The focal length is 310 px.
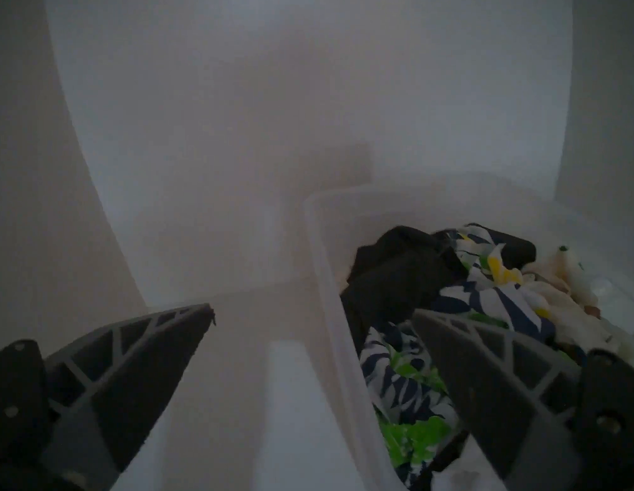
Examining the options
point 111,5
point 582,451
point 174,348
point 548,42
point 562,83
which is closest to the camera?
point 582,451

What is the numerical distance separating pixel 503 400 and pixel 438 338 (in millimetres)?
31

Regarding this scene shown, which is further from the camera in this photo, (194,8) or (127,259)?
(127,259)

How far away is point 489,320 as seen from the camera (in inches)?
9.33

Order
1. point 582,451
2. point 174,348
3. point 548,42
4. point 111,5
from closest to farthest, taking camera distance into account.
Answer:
1. point 582,451
2. point 174,348
3. point 111,5
4. point 548,42

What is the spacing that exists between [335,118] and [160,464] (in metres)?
0.56

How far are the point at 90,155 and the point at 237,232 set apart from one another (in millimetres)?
281

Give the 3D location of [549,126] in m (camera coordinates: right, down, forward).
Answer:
(0.510, -0.256, 0.595)

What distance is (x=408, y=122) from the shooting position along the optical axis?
1.752ft

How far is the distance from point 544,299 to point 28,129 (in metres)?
0.61

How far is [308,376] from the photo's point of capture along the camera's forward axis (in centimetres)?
44.4

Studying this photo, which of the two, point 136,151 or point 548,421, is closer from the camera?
point 548,421

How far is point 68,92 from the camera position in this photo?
396 millimetres

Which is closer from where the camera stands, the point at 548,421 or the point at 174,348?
the point at 548,421

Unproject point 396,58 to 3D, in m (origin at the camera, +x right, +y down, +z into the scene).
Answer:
(0.135, -0.312, 0.474)

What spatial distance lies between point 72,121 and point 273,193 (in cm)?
35.3

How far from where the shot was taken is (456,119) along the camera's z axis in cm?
54.9

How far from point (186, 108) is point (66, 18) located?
0.23 m

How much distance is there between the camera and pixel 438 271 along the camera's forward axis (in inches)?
14.05

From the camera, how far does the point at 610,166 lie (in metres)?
0.52

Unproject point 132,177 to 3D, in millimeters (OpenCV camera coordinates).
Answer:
(-311, -112, 484)

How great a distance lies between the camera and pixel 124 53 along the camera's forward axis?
0.39 meters

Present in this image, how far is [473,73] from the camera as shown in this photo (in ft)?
1.67
